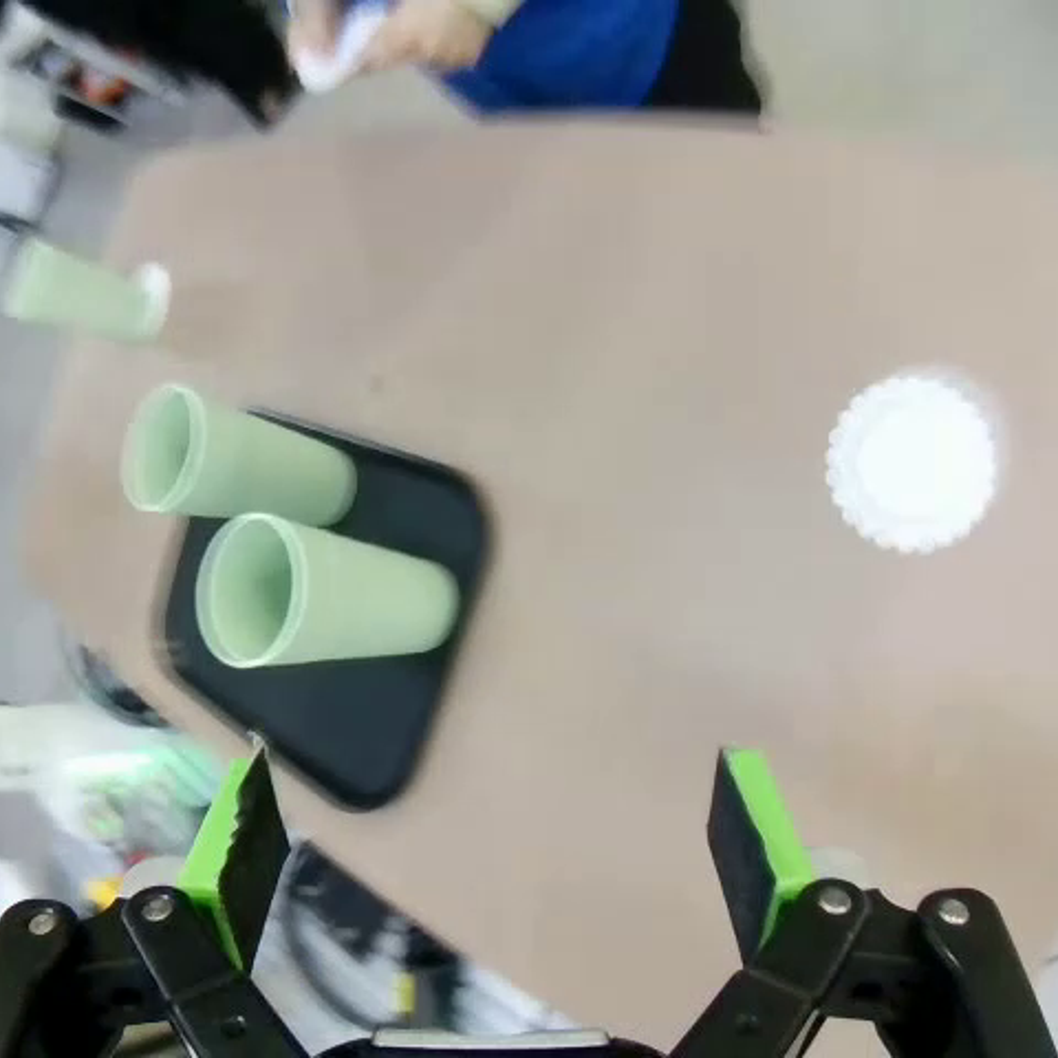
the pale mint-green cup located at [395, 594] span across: 7.3 cm
